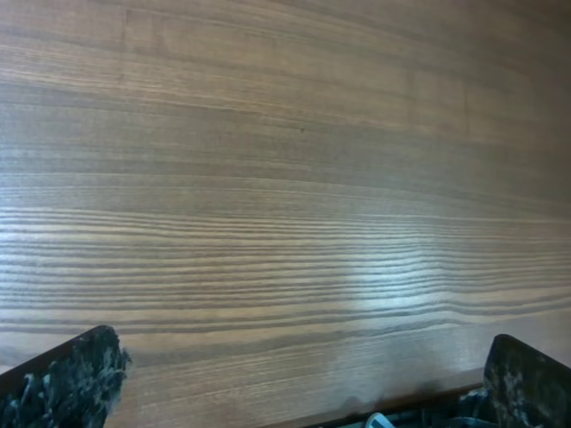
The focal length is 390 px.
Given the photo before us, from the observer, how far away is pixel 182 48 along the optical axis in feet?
1.433

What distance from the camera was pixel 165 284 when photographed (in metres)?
0.388

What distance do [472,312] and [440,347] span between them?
7.4 centimetres

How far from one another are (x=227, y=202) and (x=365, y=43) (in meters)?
0.303

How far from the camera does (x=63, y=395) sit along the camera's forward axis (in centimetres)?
7.8

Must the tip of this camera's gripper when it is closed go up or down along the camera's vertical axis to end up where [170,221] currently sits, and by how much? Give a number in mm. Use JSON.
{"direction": "up", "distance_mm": 26}

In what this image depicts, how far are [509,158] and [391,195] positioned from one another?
24.2cm

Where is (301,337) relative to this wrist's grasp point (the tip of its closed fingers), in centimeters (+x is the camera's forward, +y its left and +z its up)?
(33.0, -1.3, -10.2)

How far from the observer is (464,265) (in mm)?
521

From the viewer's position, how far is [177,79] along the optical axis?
42.9 centimetres

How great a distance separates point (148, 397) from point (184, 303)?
0.090 meters

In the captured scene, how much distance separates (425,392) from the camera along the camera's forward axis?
1.527 ft

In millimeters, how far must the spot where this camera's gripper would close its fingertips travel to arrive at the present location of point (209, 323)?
321

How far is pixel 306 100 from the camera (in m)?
0.479

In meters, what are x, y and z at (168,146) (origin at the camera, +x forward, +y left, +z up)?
(0.413, 0.122, 0.070)

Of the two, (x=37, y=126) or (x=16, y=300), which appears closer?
(x=16, y=300)

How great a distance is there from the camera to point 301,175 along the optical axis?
18.08 inches

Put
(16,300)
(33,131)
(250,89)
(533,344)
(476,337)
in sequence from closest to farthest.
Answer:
(16,300) < (33,131) < (250,89) < (476,337) < (533,344)

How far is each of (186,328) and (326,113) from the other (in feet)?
0.986

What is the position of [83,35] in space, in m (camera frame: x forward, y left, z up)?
(0.404, 0.205, 0.183)

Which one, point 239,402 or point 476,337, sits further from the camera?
point 476,337

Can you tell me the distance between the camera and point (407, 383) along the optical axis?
459 mm

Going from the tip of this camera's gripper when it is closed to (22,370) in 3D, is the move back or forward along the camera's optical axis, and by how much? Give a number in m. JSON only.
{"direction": "back", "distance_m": 0.024}

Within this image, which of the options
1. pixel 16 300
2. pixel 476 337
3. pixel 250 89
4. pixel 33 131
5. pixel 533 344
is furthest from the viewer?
pixel 533 344

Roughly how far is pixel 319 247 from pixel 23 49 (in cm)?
35.8

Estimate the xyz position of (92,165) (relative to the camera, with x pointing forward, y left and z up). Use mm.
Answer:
(385, 187, 47)
